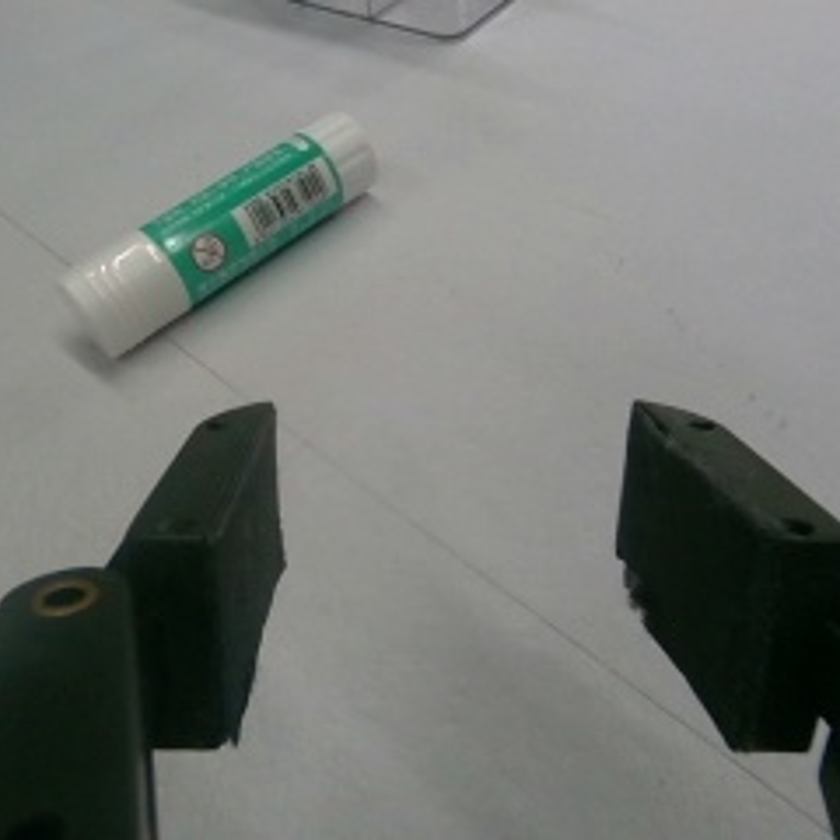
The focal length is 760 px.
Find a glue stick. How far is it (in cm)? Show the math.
Position in the image: (187, 253)
Opposite edges: (82, 321), (363, 137)
Size in the image = √((363 - 82)² + (321 - 137)²) = 336 px
Real size ≈ 9.5 cm
Distance from the camera = focal length · real size / size in the image = 760 · 9.5 / 336 = 21.5 cm
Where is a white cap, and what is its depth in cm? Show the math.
Position in the image: (124, 288)
Opposite edges: (84, 320), (168, 264)
Size in the image = √((168 - 84)² + (320 - 264)²) = 101 px
Real size ≈ 2.6 cm
Distance from the camera = focal length · real size / size in the image = 760 · 2.6 / 101 = 19.6 cm
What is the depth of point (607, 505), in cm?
16.2
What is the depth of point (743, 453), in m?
0.086
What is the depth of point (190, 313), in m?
0.216
